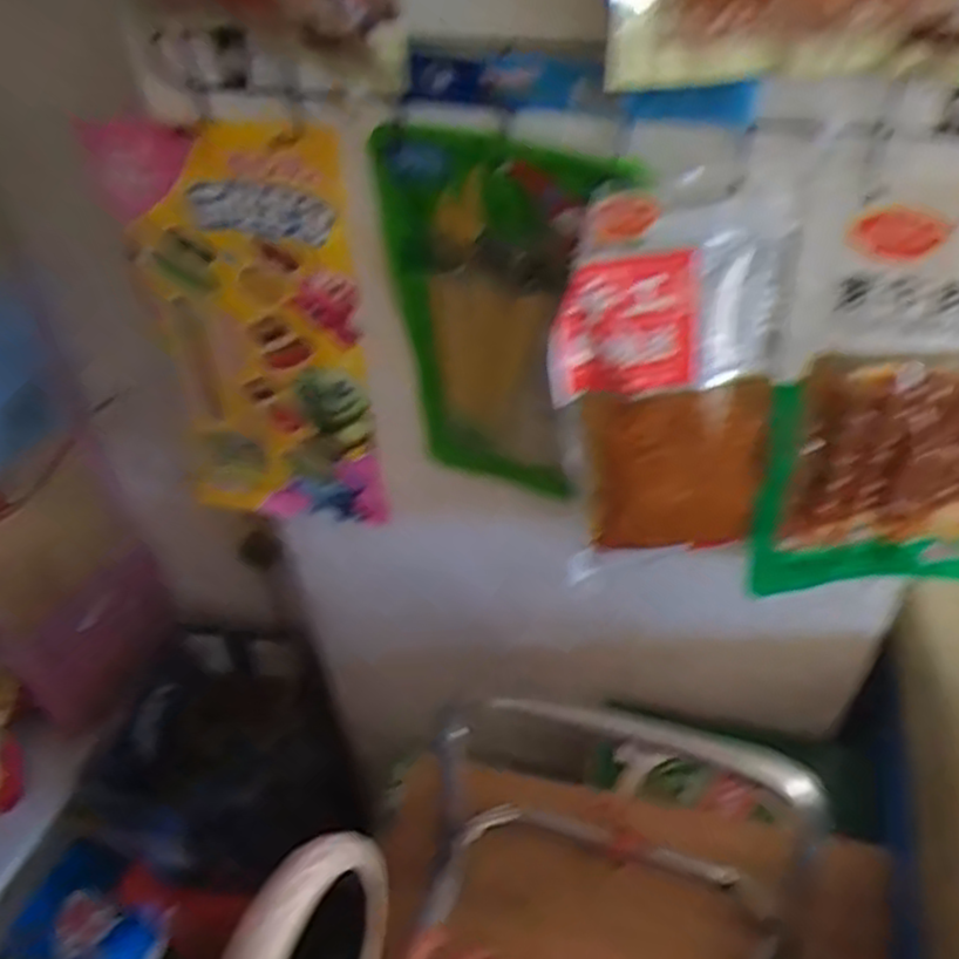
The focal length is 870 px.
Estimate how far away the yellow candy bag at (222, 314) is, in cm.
57.5
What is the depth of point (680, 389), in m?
0.448
